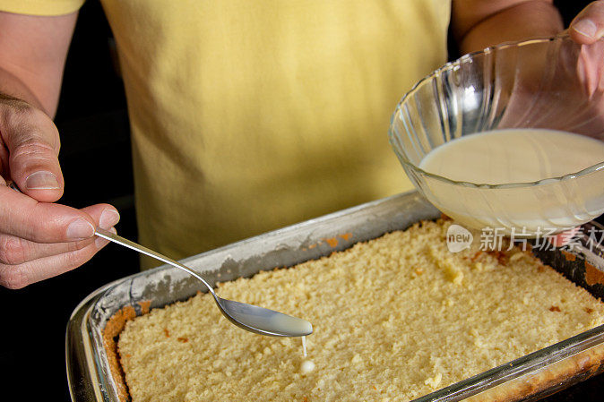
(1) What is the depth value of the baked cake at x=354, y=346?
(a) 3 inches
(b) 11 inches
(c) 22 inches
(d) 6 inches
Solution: (c)
